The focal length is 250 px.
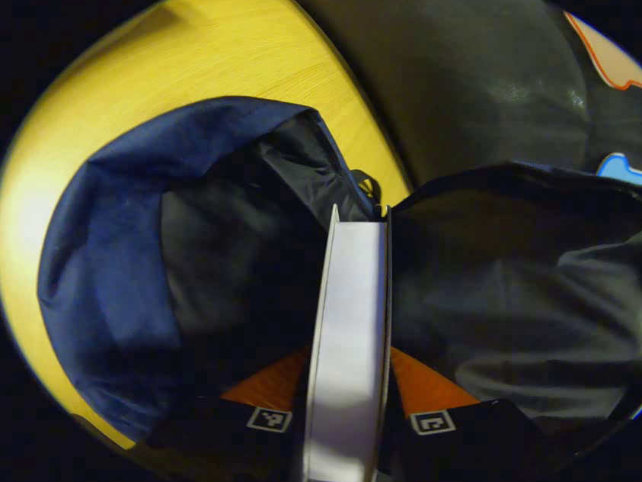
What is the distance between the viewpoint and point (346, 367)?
93mm

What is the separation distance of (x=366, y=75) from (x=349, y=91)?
0.139ft

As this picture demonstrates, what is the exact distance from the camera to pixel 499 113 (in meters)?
0.198

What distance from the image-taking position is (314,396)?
3.30 inches

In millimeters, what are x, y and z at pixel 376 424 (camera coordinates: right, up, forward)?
(20, -86, 72)

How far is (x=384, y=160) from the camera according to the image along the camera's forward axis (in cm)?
35.3

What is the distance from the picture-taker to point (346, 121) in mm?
275

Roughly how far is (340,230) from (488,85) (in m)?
0.262

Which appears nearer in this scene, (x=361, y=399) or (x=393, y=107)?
(x=361, y=399)

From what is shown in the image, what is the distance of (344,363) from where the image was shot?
95 mm

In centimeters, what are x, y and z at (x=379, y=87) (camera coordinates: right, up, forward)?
(7.2, 24.4, 26.9)

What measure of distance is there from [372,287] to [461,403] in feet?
0.253

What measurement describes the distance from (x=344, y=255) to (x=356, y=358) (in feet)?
0.239

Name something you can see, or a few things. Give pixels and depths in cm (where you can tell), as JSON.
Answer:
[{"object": "book", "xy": [348, 349], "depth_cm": 10.0}, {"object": "schoolbag", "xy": [117, 274]}]

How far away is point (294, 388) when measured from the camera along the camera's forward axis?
0.285 feet

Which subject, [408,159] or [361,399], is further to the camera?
[408,159]

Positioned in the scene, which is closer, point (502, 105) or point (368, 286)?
point (368, 286)

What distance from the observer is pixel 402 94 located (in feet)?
0.859
